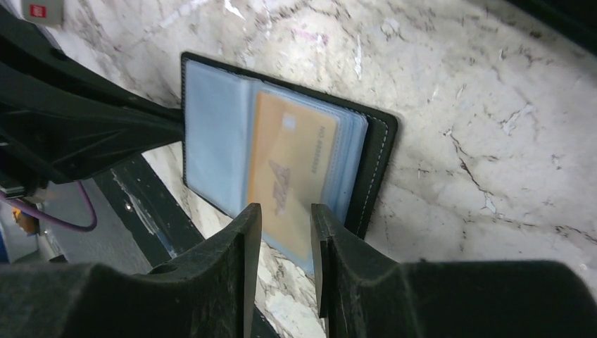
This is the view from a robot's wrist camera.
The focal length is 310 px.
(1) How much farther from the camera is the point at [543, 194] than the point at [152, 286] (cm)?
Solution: 6.4 cm
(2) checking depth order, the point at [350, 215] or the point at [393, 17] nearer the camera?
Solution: The point at [393, 17]
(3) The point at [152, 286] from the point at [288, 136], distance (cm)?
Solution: 12.3 cm
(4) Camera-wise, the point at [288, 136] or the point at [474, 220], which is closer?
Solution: The point at [474, 220]
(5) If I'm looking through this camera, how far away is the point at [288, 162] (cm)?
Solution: 16.5 cm
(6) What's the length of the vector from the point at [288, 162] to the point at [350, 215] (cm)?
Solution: 4.3 cm
